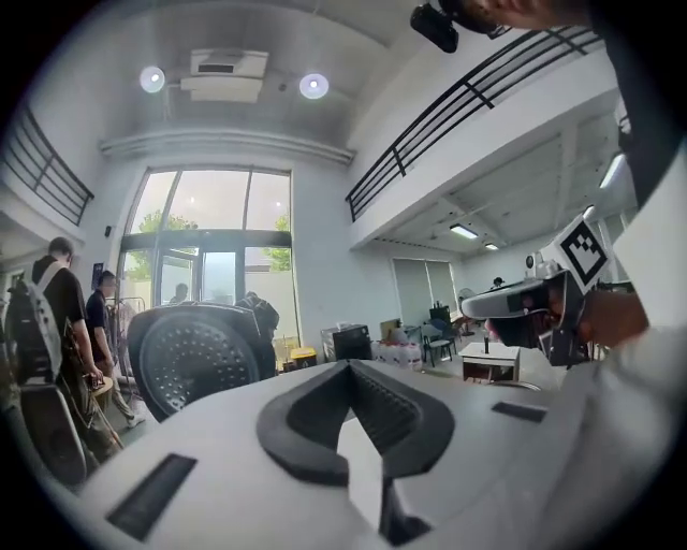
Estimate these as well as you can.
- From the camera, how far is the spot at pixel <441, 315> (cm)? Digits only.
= 381.0
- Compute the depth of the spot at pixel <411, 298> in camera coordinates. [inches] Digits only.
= 157.4
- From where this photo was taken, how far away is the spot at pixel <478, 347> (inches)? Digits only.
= 57.6
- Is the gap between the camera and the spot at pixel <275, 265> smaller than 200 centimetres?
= No.
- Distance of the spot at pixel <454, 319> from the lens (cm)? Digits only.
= 428.6
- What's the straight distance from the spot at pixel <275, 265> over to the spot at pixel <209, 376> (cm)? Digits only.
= 299.7
